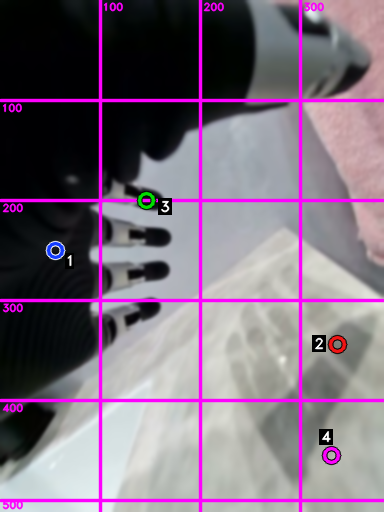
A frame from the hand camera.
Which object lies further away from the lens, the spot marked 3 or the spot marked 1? The farther one is the spot marked 3.
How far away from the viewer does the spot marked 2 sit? Roughly 174 millimetres.
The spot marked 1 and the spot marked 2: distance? That's roughly 181 millimetres.
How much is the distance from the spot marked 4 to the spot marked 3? My estimate is 175 millimetres.
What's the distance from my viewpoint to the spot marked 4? Estimated at 127 millimetres.
